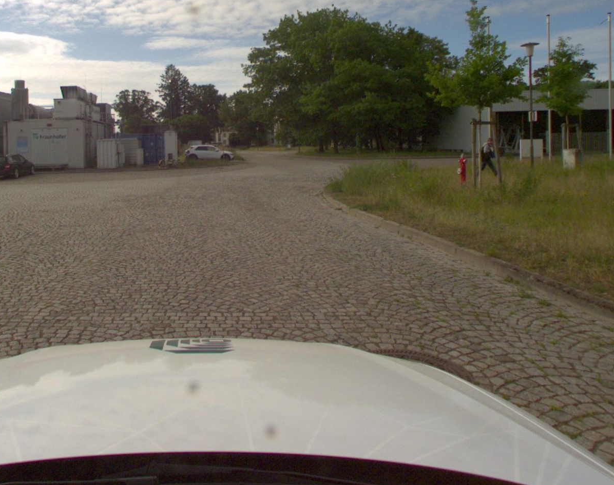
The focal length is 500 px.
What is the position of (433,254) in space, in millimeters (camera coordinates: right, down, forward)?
(1705, 117, 7993)

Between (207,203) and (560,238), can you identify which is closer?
(560,238)

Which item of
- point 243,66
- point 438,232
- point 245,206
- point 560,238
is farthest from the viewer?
point 243,66

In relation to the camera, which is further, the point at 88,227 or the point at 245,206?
the point at 245,206

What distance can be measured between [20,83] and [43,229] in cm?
2909

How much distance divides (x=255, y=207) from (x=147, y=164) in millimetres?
28736

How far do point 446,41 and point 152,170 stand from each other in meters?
40.1

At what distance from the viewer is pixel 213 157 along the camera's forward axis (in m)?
44.5

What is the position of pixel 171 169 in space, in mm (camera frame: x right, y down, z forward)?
(-9717, -5017, 34420)

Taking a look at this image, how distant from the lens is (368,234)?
9471 millimetres

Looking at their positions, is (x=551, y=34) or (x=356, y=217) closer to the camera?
(x=356, y=217)

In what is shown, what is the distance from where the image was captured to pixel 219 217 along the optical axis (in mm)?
11123

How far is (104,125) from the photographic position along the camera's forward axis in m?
39.3

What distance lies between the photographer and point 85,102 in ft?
112

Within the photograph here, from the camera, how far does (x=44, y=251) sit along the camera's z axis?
6.96 m

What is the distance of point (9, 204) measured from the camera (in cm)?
1219

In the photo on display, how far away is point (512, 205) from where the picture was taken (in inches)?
475

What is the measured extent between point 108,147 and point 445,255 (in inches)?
1180

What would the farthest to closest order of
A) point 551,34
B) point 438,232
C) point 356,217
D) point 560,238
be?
1. point 551,34
2. point 356,217
3. point 438,232
4. point 560,238

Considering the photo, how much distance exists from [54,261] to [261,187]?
44.0 feet

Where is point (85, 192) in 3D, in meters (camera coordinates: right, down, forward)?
(-7.36, -1.50, 15.52)

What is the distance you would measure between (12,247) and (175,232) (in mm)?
2883

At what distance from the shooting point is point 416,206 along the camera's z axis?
11.9 m
